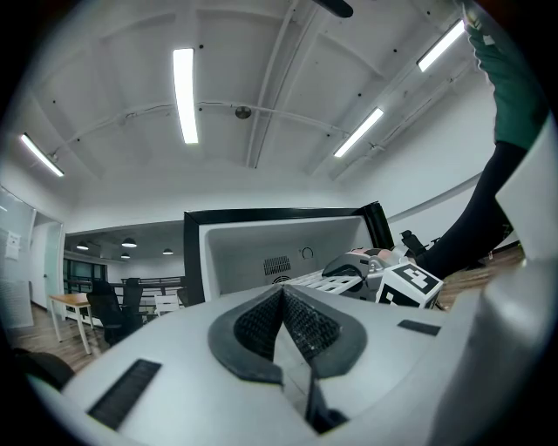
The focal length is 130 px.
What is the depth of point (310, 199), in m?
3.475
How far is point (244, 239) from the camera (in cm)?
24.1
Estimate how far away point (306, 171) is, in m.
3.635
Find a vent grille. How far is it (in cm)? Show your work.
Pixel: (274, 265)
Endpoints: (264, 267), (289, 262)
Apparent size = sqrt((289 - 264)**2 + (267 - 262)**2) = 25 px
Actual size ~ 8.2 cm
Distance = focal length * actual size / apparent size = 130 * 8.2 / 25 = 42.6 cm
